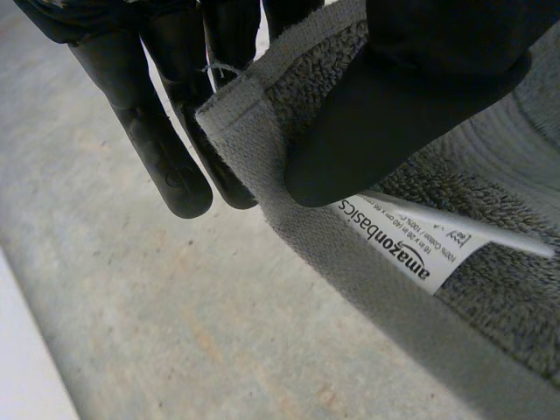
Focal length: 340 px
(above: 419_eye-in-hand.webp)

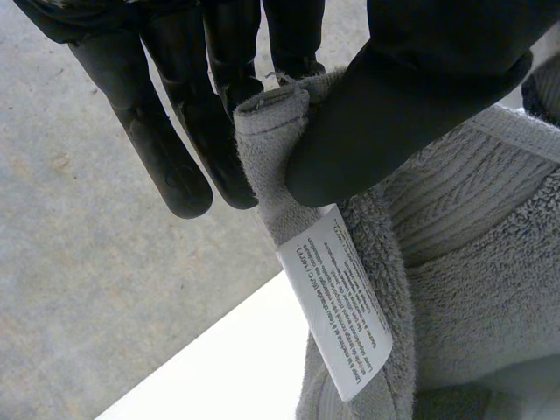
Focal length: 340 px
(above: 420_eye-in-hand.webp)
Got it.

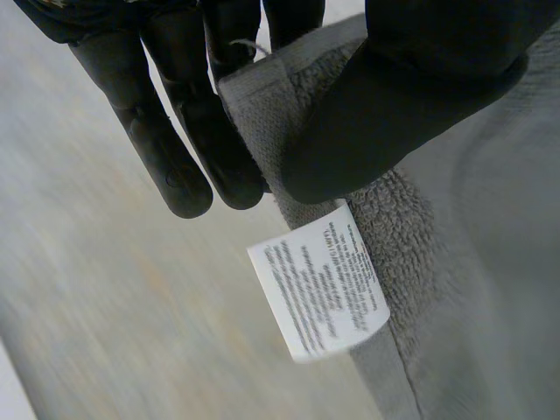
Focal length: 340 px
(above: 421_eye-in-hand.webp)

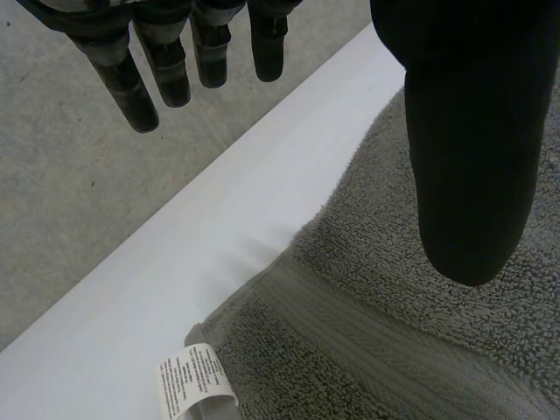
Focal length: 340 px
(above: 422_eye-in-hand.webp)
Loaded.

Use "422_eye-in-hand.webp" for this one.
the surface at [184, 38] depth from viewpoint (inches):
22.2
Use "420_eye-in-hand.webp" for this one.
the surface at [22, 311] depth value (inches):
22.9
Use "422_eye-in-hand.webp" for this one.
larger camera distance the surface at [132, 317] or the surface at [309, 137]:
surface at [309, 137]
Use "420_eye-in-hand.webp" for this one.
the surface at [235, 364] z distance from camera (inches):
19.5
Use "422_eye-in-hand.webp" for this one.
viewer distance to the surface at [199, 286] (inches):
12.5
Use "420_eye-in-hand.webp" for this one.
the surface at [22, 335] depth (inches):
22.9
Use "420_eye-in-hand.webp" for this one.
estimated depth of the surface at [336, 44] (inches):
31.7
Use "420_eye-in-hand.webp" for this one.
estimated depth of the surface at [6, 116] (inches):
22.3
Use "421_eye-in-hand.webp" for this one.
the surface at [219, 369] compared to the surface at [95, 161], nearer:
surface at [219, 369]
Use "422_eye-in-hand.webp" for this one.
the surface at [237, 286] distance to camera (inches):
11.1
